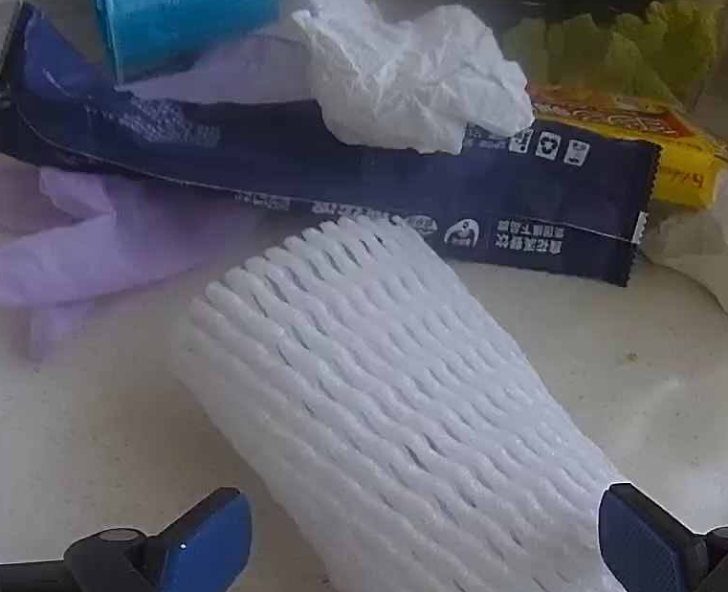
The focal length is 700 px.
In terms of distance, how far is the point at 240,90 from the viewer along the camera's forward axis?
10.67 inches

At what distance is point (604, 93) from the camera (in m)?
0.299

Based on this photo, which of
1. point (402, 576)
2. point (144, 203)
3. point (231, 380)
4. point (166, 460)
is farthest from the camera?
point (144, 203)

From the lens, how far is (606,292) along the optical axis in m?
0.257

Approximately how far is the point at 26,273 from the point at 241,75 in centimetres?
13.0

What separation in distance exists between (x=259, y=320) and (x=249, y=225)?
3.38 inches

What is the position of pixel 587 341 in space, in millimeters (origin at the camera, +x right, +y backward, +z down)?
(77, -239, 16)

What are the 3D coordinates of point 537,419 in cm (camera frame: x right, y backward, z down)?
(4.1, -16.5, 2.9)

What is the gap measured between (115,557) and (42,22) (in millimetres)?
205

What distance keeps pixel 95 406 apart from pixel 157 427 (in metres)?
0.020

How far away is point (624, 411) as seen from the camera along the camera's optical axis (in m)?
0.221

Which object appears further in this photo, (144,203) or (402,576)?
(144,203)

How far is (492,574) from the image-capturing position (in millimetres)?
138

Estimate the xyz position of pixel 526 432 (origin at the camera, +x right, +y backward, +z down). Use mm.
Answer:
(38, -161, 32)

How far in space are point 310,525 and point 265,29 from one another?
0.232 m

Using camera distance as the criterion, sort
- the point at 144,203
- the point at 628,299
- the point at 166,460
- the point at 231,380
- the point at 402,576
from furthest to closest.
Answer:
the point at 628,299 > the point at 144,203 > the point at 166,460 > the point at 231,380 > the point at 402,576

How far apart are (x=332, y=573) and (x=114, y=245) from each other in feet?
0.397

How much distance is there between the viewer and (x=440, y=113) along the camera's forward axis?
20.7 cm

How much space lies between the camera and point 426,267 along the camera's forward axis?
188mm

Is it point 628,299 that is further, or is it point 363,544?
point 628,299

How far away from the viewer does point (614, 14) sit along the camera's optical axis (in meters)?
0.309

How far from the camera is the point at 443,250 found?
250mm

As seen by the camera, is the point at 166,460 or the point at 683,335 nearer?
the point at 166,460
